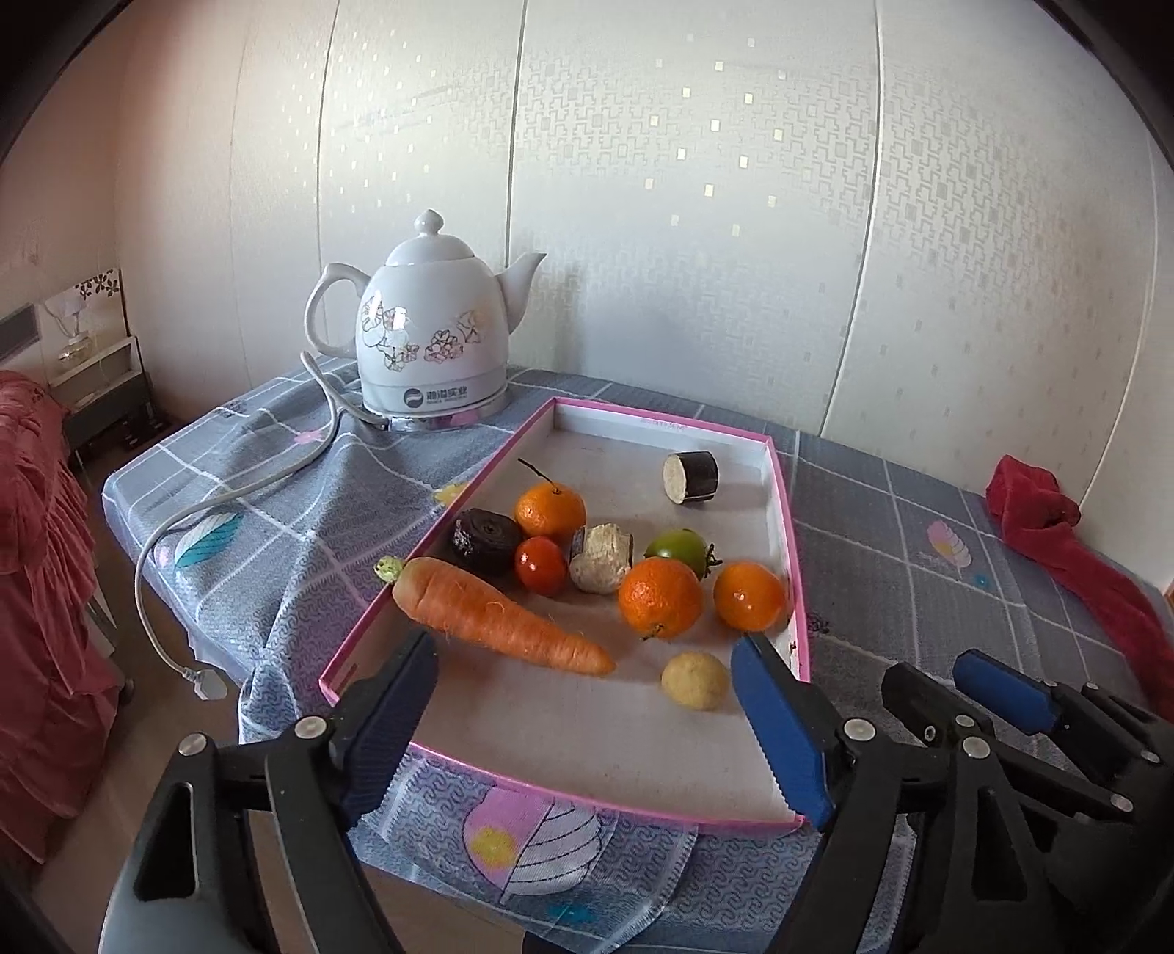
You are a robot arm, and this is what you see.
(1) Reading the scene right to left like a line of text, which comes first, the carrot at (x=500, y=621) or the dark-skinned cut chunk at (x=692, y=478)?
Solution: The dark-skinned cut chunk
(2) If objects are stored in an array ordered by image column, with index 0 at the left, which gets the last index: the small yellow fruit at (x=695, y=681) or the white flowered kettle at (x=430, y=338)?
Solution: The small yellow fruit
(3) Sorting objects by depth in ascending order, with depth measured from the camera, which comes last, the carrot at (x=500, y=621) or the white flowered kettle at (x=430, y=338)?
Solution: The white flowered kettle
(4) In the camera image, which way should you not move to go from the dark-skinned cut chunk at (x=692, y=478) toward the white flowered kettle at (x=430, y=338), right or left?
Solution: Right
